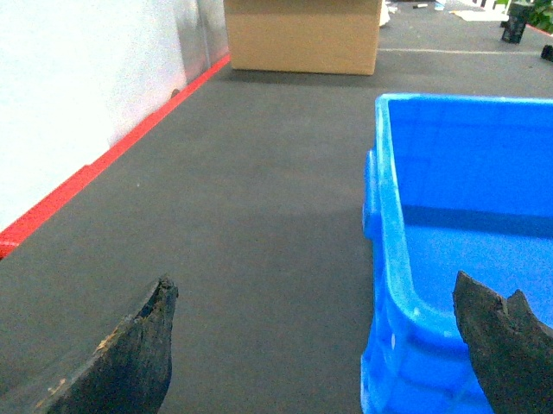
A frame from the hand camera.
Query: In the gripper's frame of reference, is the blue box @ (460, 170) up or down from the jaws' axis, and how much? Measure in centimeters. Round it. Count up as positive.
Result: -11
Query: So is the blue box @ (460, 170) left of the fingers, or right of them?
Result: right
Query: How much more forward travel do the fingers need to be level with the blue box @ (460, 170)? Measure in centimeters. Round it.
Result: 34
